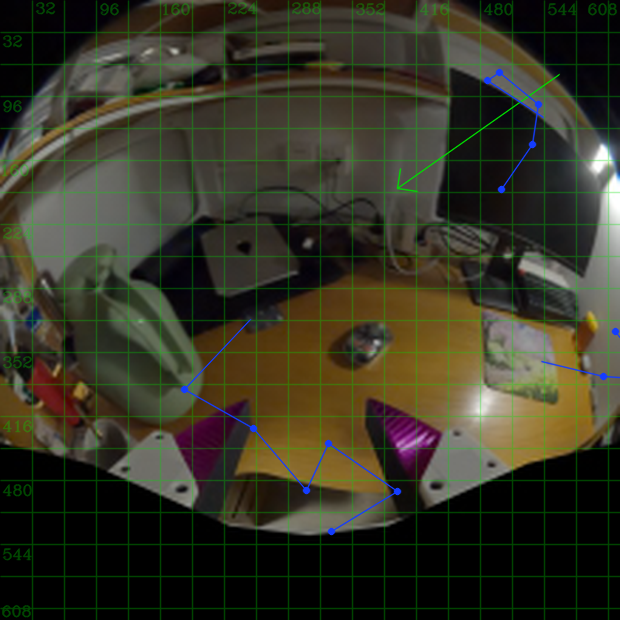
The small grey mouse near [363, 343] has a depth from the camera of 39.5 cm.
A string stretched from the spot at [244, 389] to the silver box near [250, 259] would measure 28.6 cm.
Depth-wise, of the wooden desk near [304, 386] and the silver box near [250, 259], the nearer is the wooden desk.
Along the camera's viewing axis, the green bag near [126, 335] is 18.8 cm out.
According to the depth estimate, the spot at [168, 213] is 63.2 cm from the camera.
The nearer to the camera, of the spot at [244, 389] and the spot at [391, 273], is the spot at [244, 389].
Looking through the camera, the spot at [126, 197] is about 44.0 cm away.
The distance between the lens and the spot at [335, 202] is 69.6 cm.
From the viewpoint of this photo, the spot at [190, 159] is 61.0 cm away.
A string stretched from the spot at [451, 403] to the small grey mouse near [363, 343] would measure 18.8 cm.
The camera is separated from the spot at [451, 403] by 34.5 cm.
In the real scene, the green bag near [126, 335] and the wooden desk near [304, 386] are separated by 27.2 cm, point to point.
